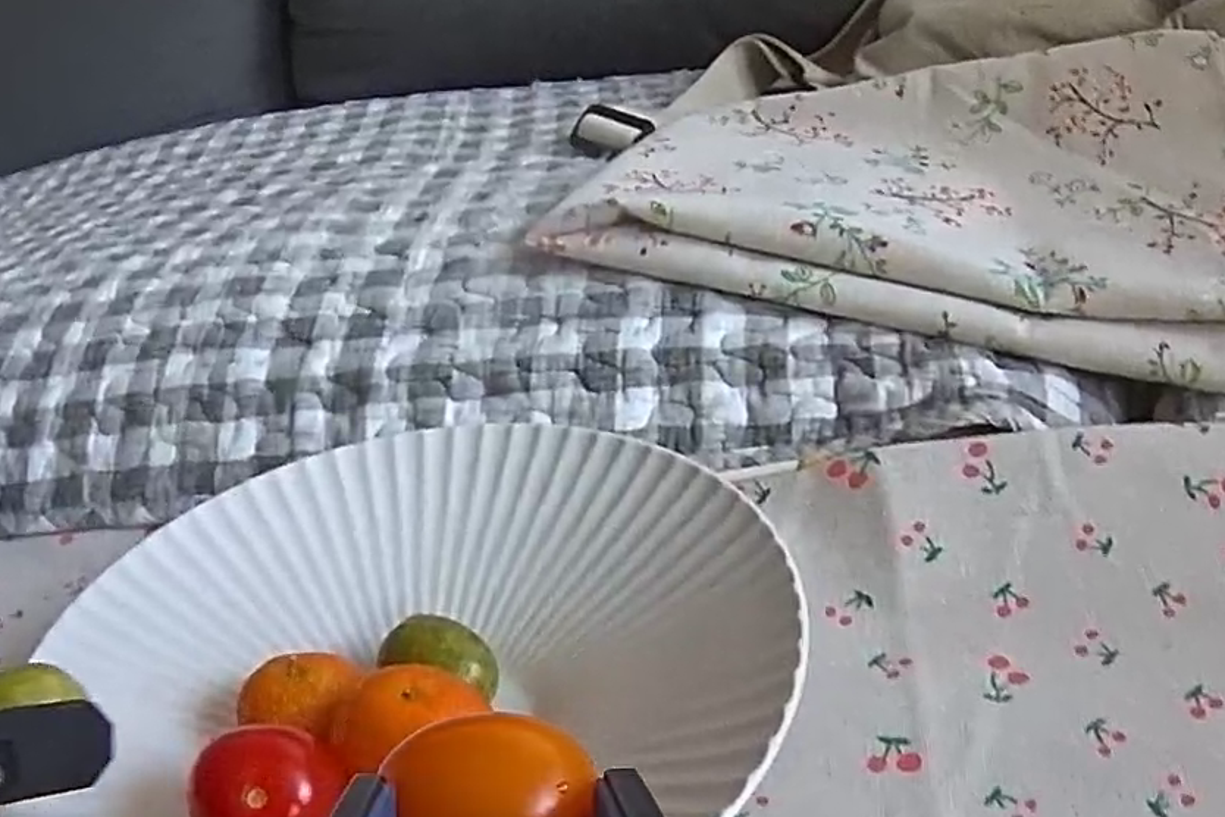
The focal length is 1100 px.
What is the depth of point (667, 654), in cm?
27.9
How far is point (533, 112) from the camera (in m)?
0.71
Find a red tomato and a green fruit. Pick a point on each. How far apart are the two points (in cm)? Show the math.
Red tomato: pixel (263, 780), depth ≈ 23.7 cm
Green fruit: pixel (419, 642), depth ≈ 29.1 cm
Difference across the image ≈ 4.1 cm
Depth difference = 29.1 − 23.7 = 5.4 cm
Total distance = √(difference across the image² + depth difference²) = √(4.1² + 5.4²) = 6.8 cm
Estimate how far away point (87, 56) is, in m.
0.87
